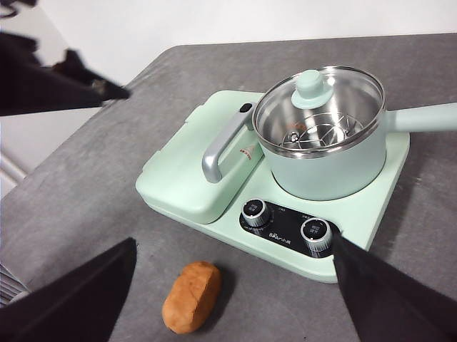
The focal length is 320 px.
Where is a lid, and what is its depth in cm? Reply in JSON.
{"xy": [319, 112], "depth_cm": 38.6}
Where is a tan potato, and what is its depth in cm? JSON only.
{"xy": [189, 303], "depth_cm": 38.6}
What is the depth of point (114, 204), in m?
0.630
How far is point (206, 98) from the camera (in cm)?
77.6
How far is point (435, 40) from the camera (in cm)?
62.3
